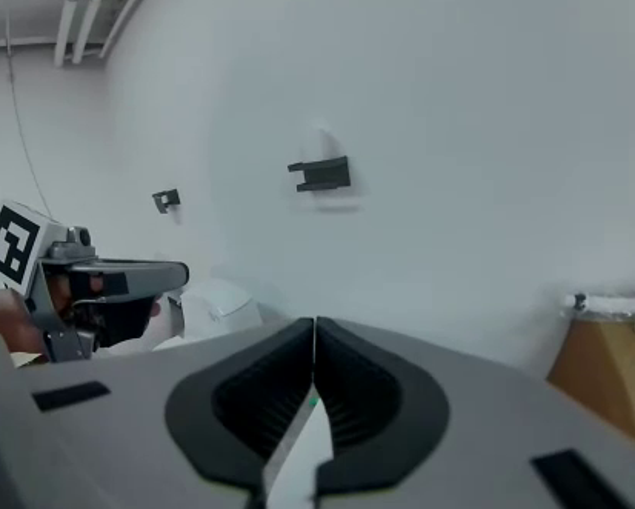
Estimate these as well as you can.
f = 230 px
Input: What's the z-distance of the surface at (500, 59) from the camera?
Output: Looks like 34.8 cm.
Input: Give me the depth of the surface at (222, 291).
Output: It's roughly 99.0 cm from the lens.
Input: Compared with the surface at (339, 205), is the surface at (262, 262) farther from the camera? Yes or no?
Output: yes
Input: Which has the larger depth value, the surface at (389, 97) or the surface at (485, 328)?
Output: That would be the surface at (485, 328).
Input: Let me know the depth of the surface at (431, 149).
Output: Depth: 54.7 cm.
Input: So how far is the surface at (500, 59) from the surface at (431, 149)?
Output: My estimate is 30.1 cm.
